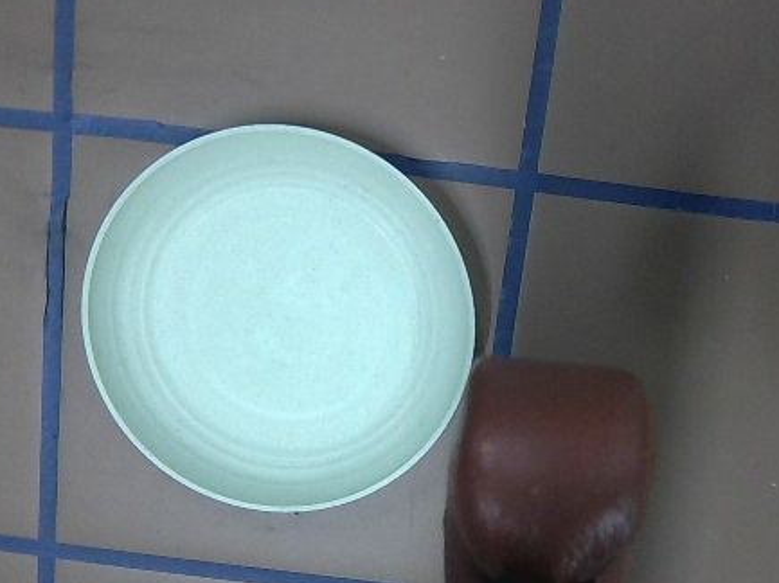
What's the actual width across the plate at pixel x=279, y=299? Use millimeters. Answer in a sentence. From the image, the width of the plate at pixel x=279, y=299 is estimated at 201 mm.
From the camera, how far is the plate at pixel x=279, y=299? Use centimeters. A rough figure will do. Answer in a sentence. The plate at pixel x=279, y=299 has a depth from the camera of 45 cm.
